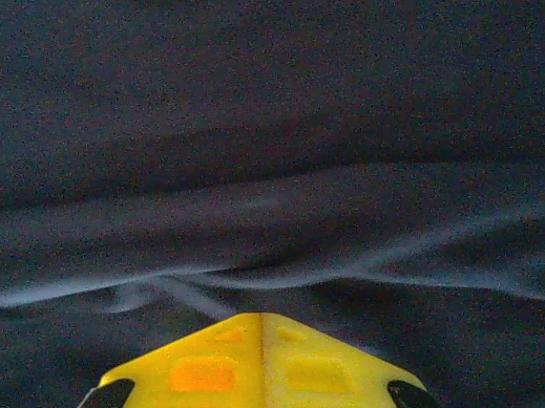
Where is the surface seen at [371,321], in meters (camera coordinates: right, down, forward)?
(0.037, 0.044, 0.157)

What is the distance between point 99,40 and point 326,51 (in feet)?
0.252

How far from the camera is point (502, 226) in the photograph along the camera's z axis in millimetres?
134

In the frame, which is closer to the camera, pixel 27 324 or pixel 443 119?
pixel 443 119

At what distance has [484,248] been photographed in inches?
5.47

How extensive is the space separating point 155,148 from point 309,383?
102mm

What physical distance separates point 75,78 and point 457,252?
146mm

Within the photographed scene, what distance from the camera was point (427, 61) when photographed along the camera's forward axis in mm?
121

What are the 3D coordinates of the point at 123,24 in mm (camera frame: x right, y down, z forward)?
(-49, -59, 132)

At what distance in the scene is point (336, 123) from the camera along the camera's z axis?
5.20 inches

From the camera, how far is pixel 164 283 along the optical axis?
0.557 ft

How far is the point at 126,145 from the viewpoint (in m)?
0.149

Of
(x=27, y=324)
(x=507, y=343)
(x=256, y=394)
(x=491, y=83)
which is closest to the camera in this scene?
(x=256, y=394)

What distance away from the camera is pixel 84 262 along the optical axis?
17.3cm

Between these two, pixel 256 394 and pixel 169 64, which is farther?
pixel 169 64

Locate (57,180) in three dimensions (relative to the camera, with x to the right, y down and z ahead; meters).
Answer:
(-0.086, -0.009, 0.161)

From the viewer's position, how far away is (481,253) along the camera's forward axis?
14.0 centimetres

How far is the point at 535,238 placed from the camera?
0.134m

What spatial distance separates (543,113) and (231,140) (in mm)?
95

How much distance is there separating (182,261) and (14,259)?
84 mm

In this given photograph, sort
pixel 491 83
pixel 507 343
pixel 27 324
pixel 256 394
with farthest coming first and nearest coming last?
pixel 27 324 > pixel 507 343 > pixel 491 83 > pixel 256 394

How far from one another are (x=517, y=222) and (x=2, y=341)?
0.744 feet
